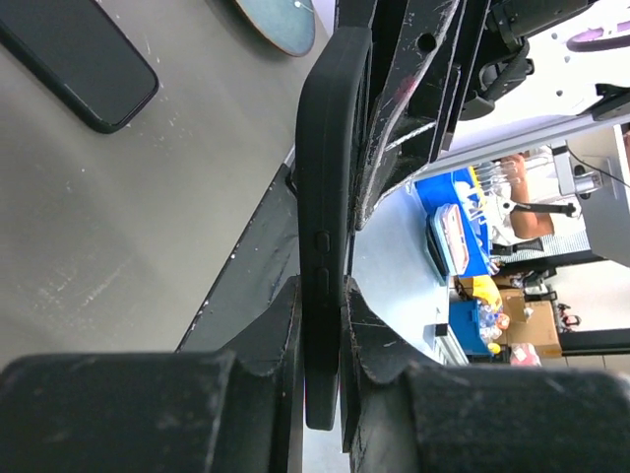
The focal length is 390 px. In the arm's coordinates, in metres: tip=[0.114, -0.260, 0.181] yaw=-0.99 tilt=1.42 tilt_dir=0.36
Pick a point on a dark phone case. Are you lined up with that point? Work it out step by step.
Dark phone case: at (82, 108)
Going straight down, the gripper lands at: (98, 332)
Offset right in the picture ≈ -0.052 m
Offset up in the picture ≈ 0.134 m
Picture right, in the arm's axes = (cos(yaw), sin(yaw)) = (cos(-0.99), sin(-0.99)) = (0.549, -0.836)
Picture up, in the arm's axes = (-sin(yaw), cos(yaw)) = (0.836, 0.549)
Move = offset right × picture right + offset up × picture up = -0.052 × (0.549, -0.836) + 0.134 × (0.836, 0.549) = (0.083, 0.117) m
New position = tip + move = (0.114, -0.260) + (0.083, 0.117) = (0.197, -0.143) m
Length of the move = √(0.083² + 0.117²) = 0.143 m
Lined up (within 0.02 m)? 0.143 ≥ 0.02, so no
